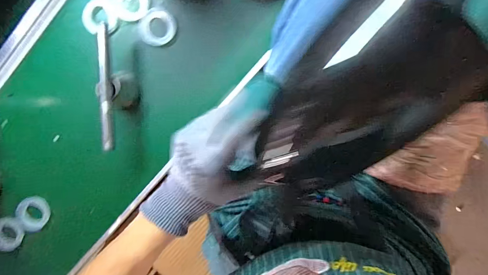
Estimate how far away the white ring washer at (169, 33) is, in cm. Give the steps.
Edges: (138, 27), (177, 27)
True size across the view ≈ 6.8 cm
Apparent size = 177 − 138 = 39 px
Focal length ≈ 300 px
Distance = focal length × true size ÷ apparent size = 300 × 6.8 ÷ 39 = 52.3 cm
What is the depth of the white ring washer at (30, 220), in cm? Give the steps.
Edges: (33, 196), (33, 232)
True size across the view ≈ 7.1 cm
Apparent size = 232 − 196 = 36 px
Distance = focal length × true size ÷ apparent size = 300 × 7.1 ÷ 36 = 59.2 cm
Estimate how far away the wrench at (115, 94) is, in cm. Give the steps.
Edges: (104, 22), (104, 151)
True size across the view ≈ 21.7 cm
Apparent size = 151 − 22 = 129 px
Distance = focal length × true size ÷ apparent size = 300 × 21.7 ÷ 129 = 50.5 cm
